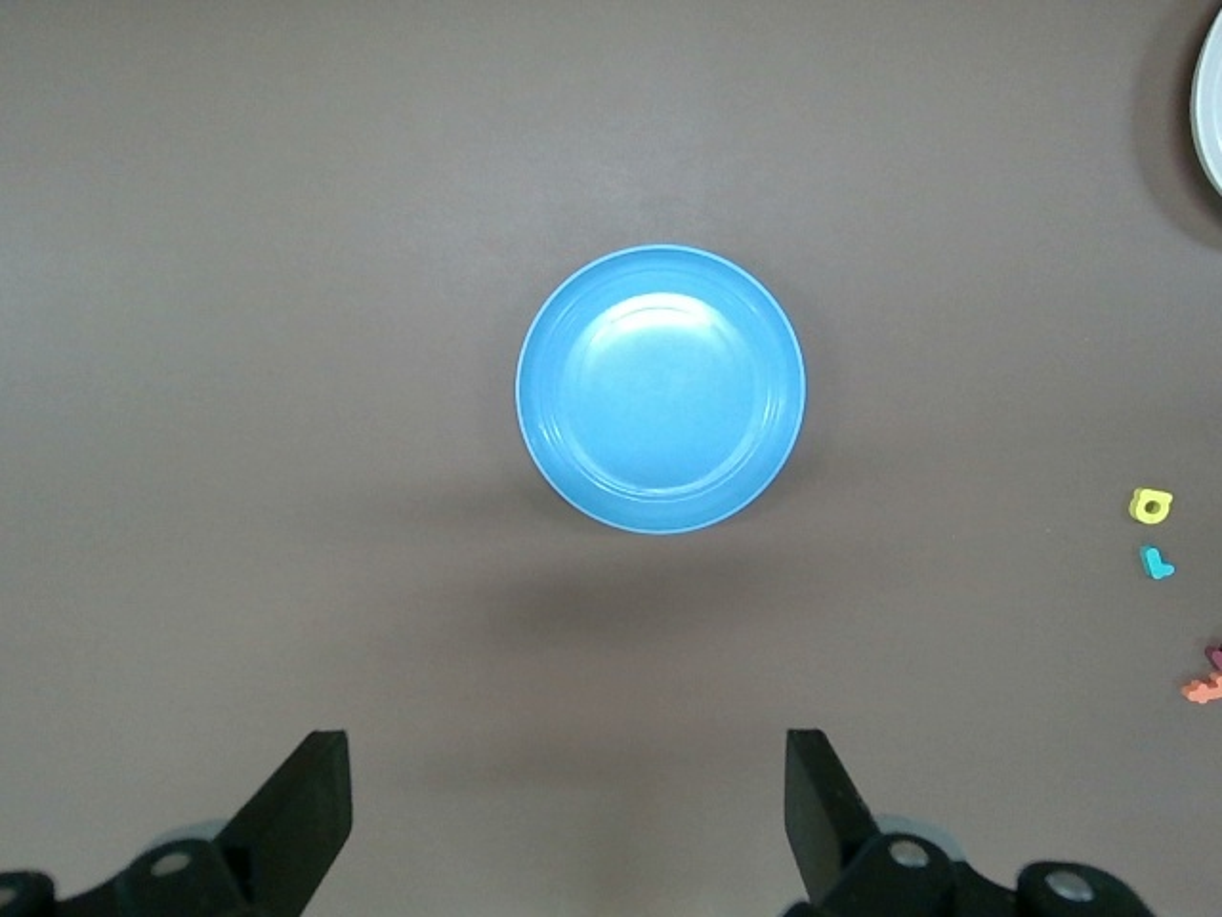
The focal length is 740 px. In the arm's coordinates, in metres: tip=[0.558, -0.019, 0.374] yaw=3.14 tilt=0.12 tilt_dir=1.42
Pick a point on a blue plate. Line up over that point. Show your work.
Blue plate: at (659, 367)
Spot straight below the gripper: (611, 444)
Offset right in the image ≈ 0.036 m
Offset up in the image ≈ 0.053 m
Image right, in the arm's axes = (cos(yaw), sin(yaw)) = (cos(3.14), sin(3.14)) = (-1.000, 0.002)
Image up, in the arm's axes = (-sin(yaw), cos(yaw)) = (-0.002, -1.000)
Move = offset right * image right + offset up * image up = 0.036 * (-1.000, 0.002) + 0.053 * (-0.002, -1.000) = (-0.036, -0.053) m
Target = tip + move = (0.558, -0.019) + (-0.036, -0.053) = (0.522, -0.072) m
Distance to move = sqrt((-0.036)^2 + (-0.053)^2) = 0.064 m
Lined up to begin with (within 0.02 m)? 0.064 >= 0.02, so no
